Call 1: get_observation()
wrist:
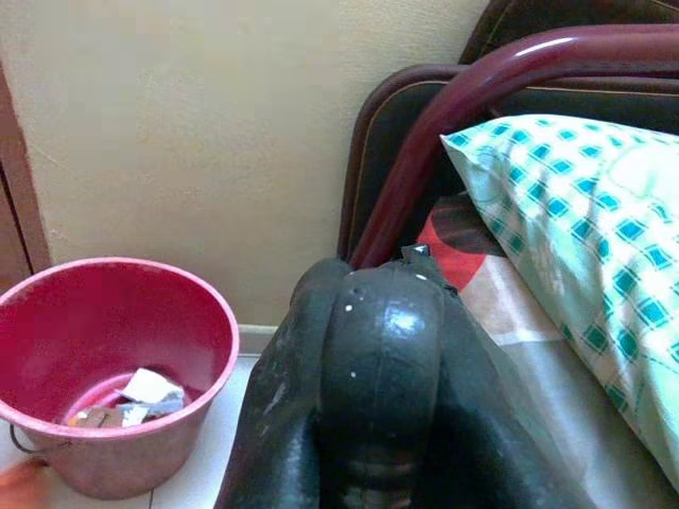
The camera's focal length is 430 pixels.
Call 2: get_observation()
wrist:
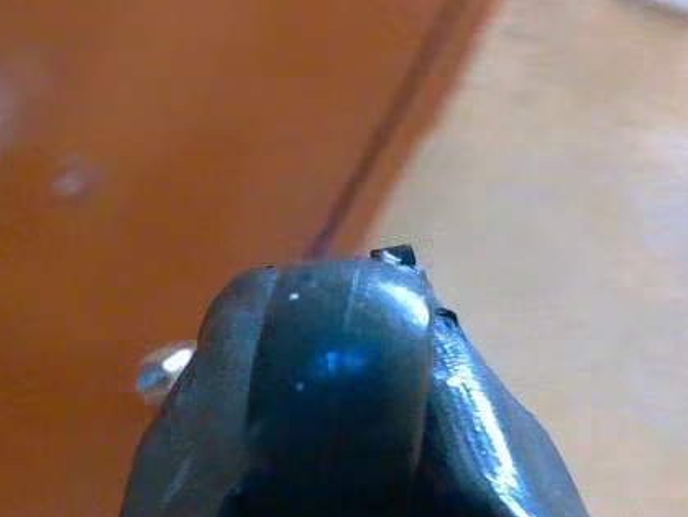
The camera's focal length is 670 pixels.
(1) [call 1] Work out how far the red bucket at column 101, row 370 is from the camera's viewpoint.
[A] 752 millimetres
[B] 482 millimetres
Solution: A
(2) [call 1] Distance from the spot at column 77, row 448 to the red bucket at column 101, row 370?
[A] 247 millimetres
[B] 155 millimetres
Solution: A
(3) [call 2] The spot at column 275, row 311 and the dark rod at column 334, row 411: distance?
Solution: 12 millimetres
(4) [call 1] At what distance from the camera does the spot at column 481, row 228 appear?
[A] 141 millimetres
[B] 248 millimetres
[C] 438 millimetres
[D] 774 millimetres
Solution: C
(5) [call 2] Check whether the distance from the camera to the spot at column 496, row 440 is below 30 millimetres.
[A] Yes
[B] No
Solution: B
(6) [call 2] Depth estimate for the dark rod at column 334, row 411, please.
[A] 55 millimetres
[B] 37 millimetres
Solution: A
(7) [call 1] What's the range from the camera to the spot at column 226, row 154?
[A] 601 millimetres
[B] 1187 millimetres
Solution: A
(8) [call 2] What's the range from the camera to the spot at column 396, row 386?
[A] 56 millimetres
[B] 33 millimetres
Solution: A
